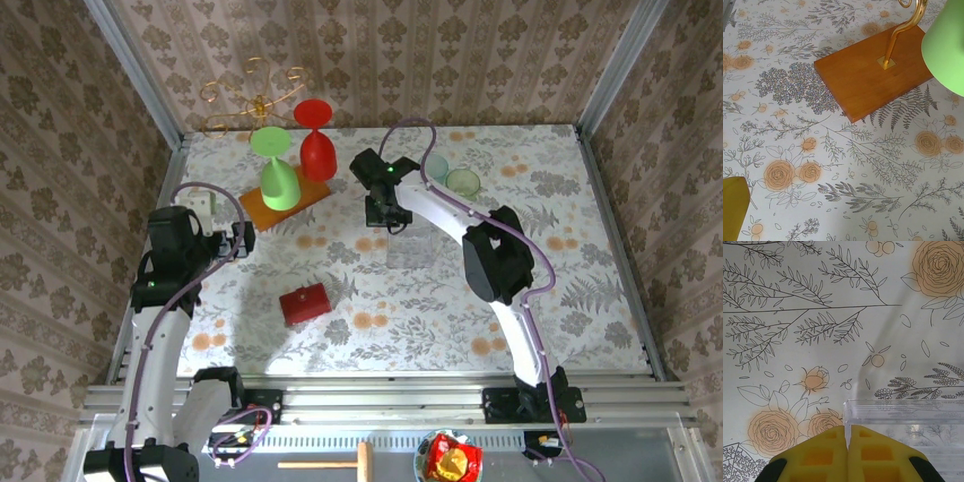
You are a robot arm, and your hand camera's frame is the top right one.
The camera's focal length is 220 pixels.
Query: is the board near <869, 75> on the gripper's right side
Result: yes
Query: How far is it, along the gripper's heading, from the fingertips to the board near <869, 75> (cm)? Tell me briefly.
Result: Around 27.6 centimetres forward.
